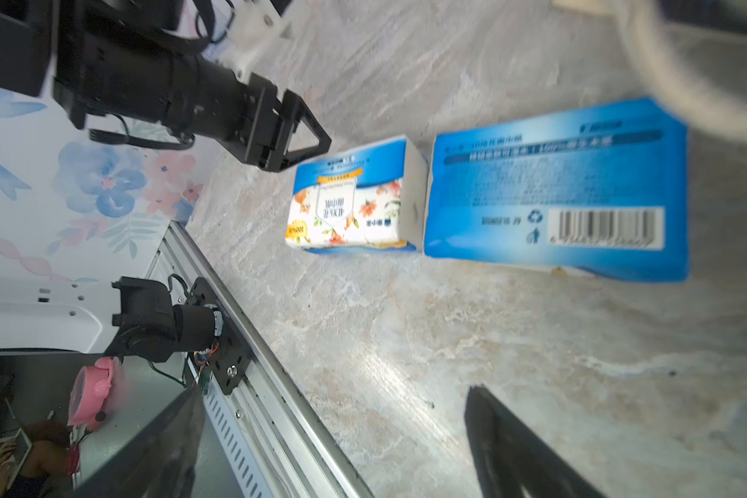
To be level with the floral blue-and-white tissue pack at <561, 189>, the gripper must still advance 11.2 cm.
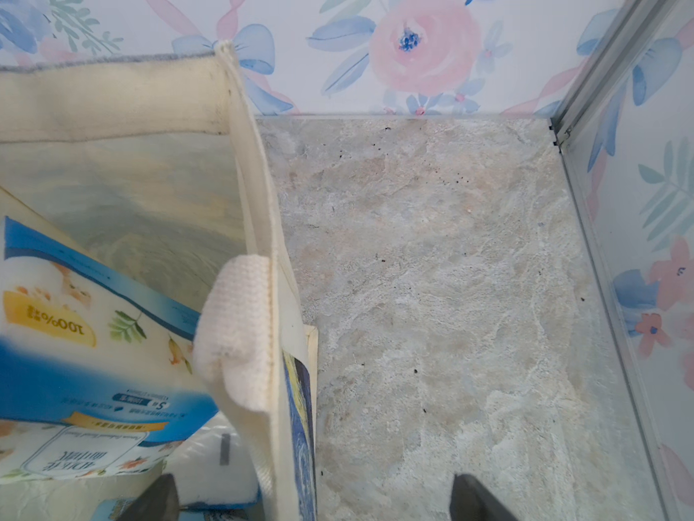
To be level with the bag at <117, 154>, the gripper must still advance 11.0 cm.
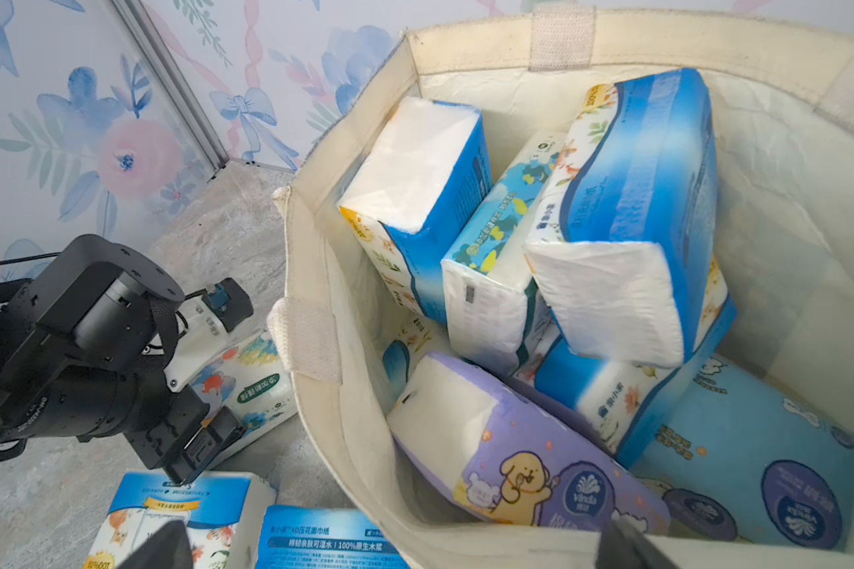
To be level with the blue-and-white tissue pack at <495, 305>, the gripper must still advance 17.4 cm.
